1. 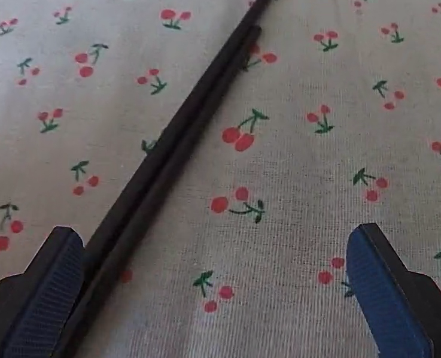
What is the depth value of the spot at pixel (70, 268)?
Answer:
Around 10.8cm
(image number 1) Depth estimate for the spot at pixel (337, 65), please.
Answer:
Around 16.4cm
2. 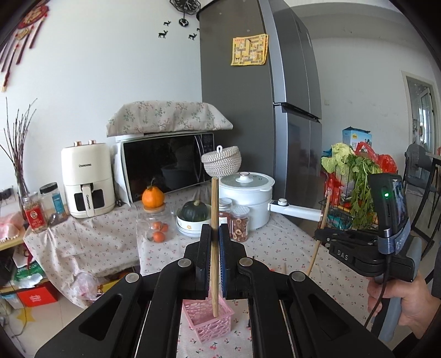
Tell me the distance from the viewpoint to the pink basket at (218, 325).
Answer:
Around 22.4cm
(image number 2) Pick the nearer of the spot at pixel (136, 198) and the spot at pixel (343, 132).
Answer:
The spot at pixel (136, 198)
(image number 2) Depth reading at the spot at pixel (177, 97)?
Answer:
Around 99.3cm
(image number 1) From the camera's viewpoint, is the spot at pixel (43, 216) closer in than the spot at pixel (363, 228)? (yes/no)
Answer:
No
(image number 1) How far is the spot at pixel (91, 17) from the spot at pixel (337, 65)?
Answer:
Around 11.2cm
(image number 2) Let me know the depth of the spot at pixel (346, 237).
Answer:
Around 16.4cm
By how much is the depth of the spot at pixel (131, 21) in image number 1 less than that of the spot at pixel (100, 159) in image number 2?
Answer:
37.8cm
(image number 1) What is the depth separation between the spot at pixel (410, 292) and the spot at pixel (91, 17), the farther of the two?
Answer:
Around 9.9cm
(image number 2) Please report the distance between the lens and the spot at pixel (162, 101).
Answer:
Around 60.5cm
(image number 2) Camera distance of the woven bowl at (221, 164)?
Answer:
Around 67.6cm
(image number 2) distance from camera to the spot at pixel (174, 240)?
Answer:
Around 59.2cm
